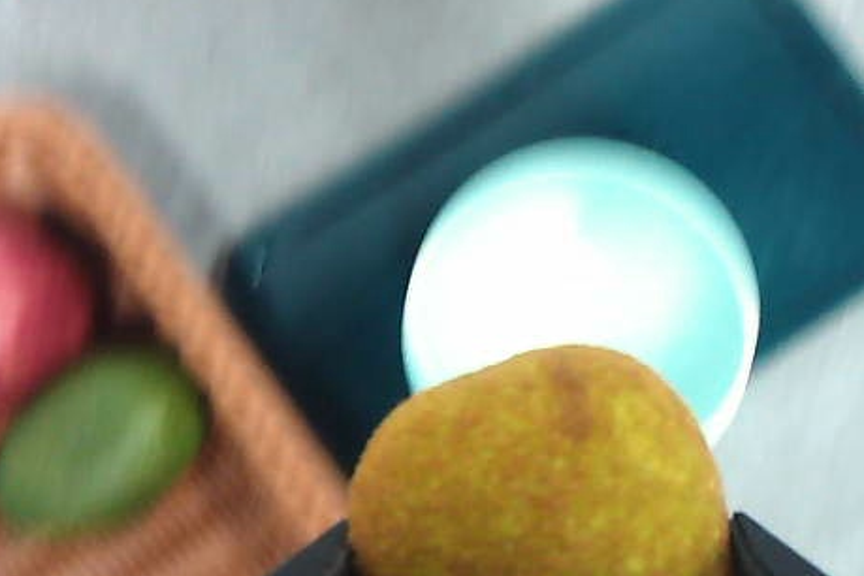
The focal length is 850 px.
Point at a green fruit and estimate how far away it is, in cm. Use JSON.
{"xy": [108, 437], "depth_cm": 28.9}
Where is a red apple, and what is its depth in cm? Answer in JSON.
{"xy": [12, 288], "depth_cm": 27.9}
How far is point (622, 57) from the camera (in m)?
0.36
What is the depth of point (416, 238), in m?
0.35
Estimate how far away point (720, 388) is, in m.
0.30
